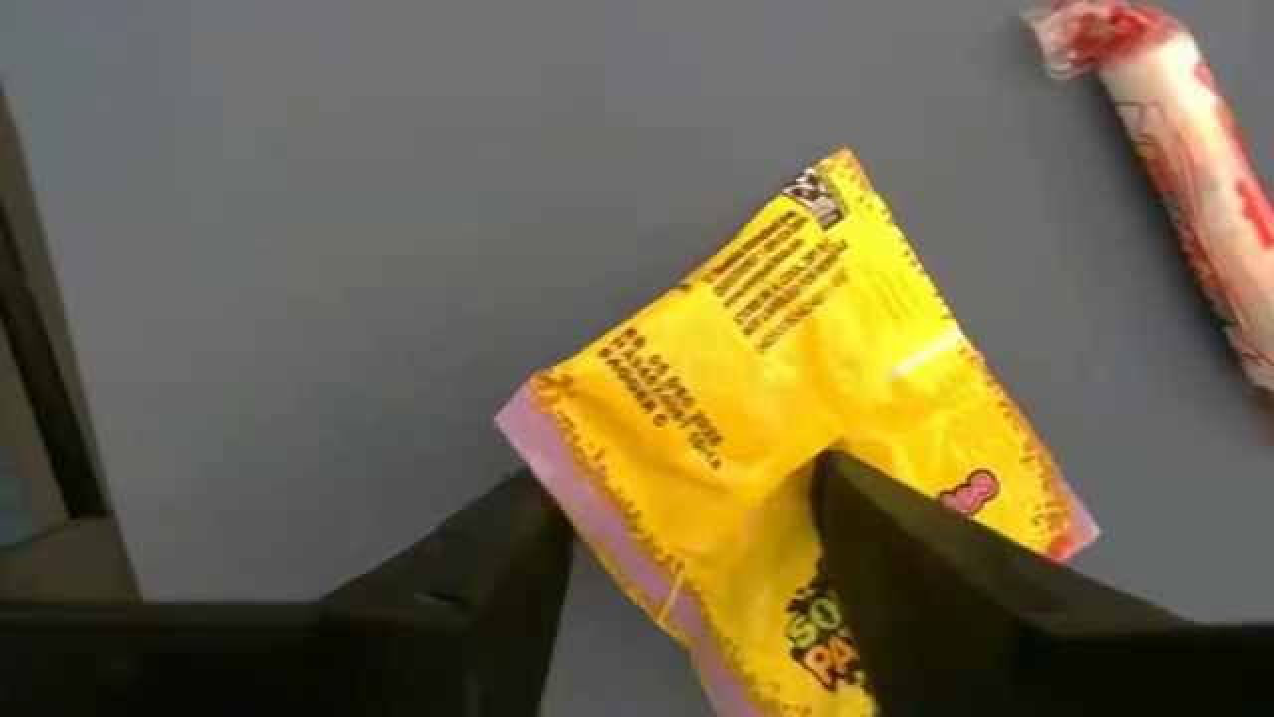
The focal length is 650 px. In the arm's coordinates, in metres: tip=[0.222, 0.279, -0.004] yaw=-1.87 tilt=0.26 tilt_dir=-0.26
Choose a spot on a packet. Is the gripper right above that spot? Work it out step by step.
Packet: at (803, 355)
Where the gripper would land: (705, 471)
Offset right in the image ≈ 0.015 m
Offset up in the image ≈ 0.020 m
Image right, in the arm's axes = (cos(yaw), sin(yaw)) = (cos(-1.87), sin(-1.87)) = (-0.295, -0.956)
Image up, in the arm's axes = (-sin(yaw), cos(yaw)) = (0.956, -0.295)
Move = offset right * image right + offset up * image up = 0.015 * (-0.295, -0.956) + 0.020 * (0.956, -0.295) = (0.015, -0.020) m
Target = tip + move = (0.222, 0.279) + (0.015, -0.020) = (0.237, 0.259) m
Distance to move = sqrt(0.015^2 + (-0.020)^2) = 0.025 m
Lined up (within 0.02 m)? 0.025 >= 0.02, so no
